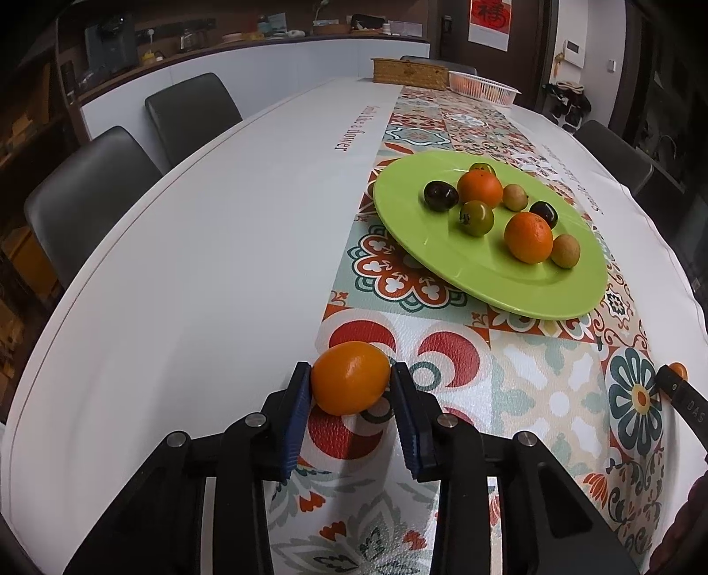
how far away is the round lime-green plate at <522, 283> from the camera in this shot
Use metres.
0.159
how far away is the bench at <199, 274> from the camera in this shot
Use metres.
0.179
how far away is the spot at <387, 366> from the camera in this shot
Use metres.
0.115
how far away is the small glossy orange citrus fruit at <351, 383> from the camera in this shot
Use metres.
0.102
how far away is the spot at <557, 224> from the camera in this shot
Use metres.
0.202
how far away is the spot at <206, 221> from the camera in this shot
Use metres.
0.219
